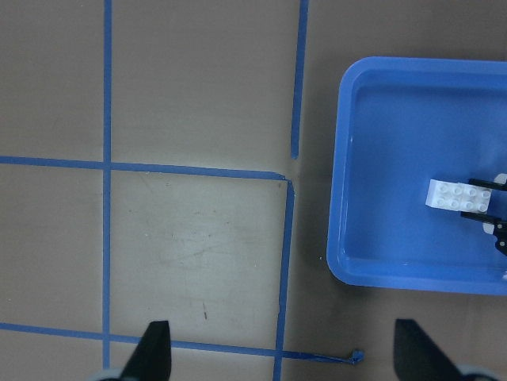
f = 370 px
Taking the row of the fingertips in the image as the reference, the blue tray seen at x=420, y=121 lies above it.
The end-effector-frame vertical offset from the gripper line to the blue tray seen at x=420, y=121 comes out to 11.0 cm up.
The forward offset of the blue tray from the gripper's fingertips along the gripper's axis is 29.8 cm.
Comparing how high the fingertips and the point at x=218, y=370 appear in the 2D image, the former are higher.
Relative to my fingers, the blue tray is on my right.
